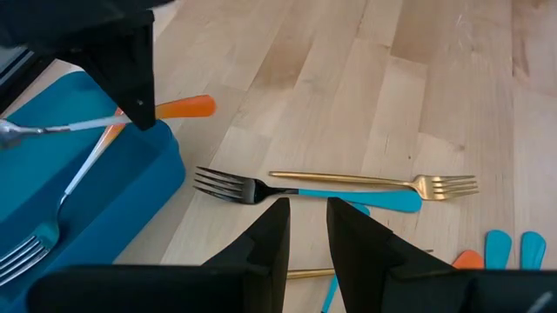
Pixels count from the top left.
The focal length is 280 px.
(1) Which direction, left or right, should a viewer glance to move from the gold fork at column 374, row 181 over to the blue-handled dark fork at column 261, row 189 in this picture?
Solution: left
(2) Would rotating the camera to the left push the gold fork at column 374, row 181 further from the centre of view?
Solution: yes
